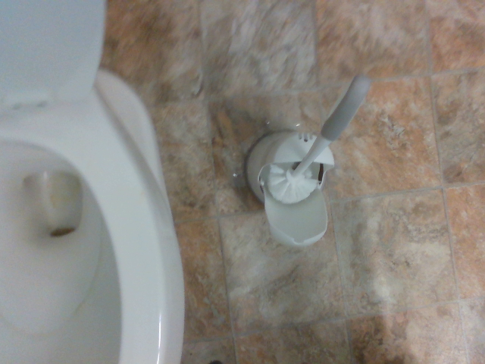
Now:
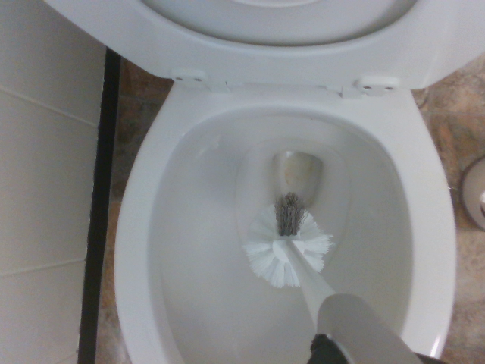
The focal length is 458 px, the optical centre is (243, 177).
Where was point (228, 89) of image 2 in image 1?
out of view
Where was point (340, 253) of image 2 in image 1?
[100, 280]
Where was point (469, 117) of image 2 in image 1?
[244, 99]
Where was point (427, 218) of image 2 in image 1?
[131, 245]
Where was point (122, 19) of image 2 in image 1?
out of view
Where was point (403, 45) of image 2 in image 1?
[2, 71]
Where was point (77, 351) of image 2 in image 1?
out of view
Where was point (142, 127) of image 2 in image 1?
out of view
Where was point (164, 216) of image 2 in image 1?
out of view
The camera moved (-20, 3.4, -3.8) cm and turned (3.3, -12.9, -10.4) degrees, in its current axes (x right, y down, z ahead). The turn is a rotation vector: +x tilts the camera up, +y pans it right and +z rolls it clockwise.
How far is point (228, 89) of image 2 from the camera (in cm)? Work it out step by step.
In image 1: out of view, so can't triangulate
Estimated depth ≈ 48.9 cm
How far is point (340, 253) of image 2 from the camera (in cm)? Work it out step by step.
In image 1: (100, 280)
Lens distortion: small
With the camera's turn undone = (100, 280) rotated by (-3.3, 12.9, 10.4) degrees = (188, 285)
Disparity in x = 188 - 340 = -152 px
Pixels from centre = 188 - 243 = -55 px
Depth = (focal length × move right - pixels from centre × move ahead) / disparity = (458 × (-20) - (-55) × (-3.8)) / (-152) = (-9160 - 209) / (-152) = -9369 / (-152) = 61.6 cm
